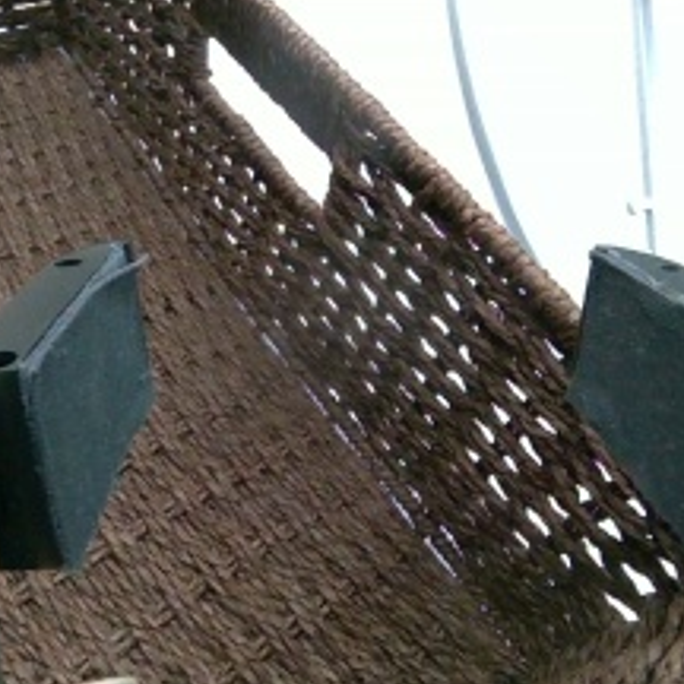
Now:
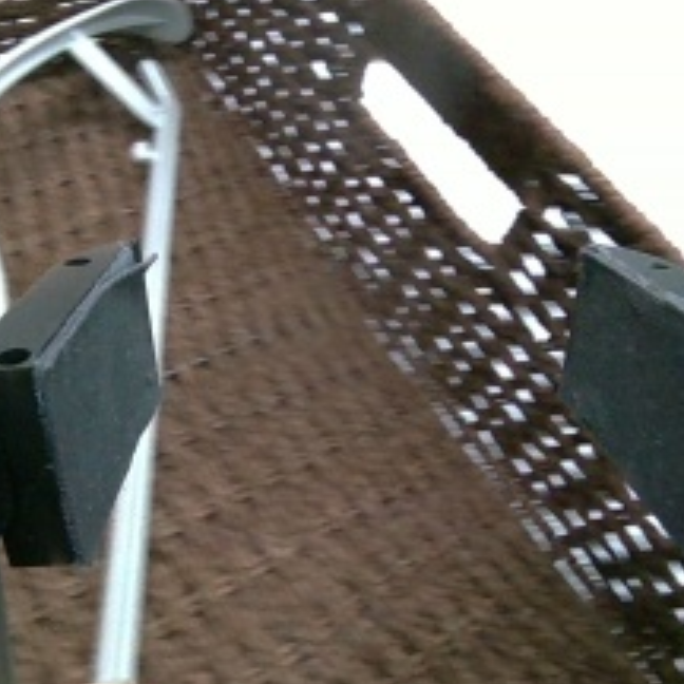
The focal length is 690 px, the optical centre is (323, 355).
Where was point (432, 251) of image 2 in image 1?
[278, 226]
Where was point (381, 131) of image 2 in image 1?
[225, 107]
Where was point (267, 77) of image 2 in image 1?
[133, 68]
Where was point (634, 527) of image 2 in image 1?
[481, 496]
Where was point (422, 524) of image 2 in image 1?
[277, 505]
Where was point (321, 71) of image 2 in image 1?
[170, 53]
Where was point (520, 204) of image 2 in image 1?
[331, 163]
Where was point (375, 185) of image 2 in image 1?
[225, 164]
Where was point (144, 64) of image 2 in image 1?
[23, 66]
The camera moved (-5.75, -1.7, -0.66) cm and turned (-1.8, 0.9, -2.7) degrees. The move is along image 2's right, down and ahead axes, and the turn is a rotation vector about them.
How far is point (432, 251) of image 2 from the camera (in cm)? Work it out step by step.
In image 1: (278, 226)
Lens distortion: small
With the camera's turn undone = (278, 226) rotated by (1.8, -0.9, 2.7) degrees = (273, 201)
Parallax in x = 273 - 432 = -159 px
Pixels from centre = 273 - 323 = -50 px
Depth = (focal length * move right - pixels from centre * move ahead) / parallax = (690 * (-5.75) - (-50) * (-0.66)) / (-159) = (-3967.5 - 33) / (-159) = -4000.5 / (-159) = 25.2 cm
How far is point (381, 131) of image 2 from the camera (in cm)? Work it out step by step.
In image 1: (225, 107)
Lens distortion: small
With the camera's turn undone = (225, 107) rotated by (1.8, -0.9, 2.7) degrees = (225, 77)
Parallax in x = 225 - 381 = -156 px
Pixels from centre = 225 - 323 = -98 px
Depth = (focal length * move right - pixels from centre * move ahead) / parallax = (690 * (-5.75) - (-98) * (-0.66)) / (-156) = (-3967.5 - 64.68) / (-156) = -4032.18 / (-156) = 25.8 cm
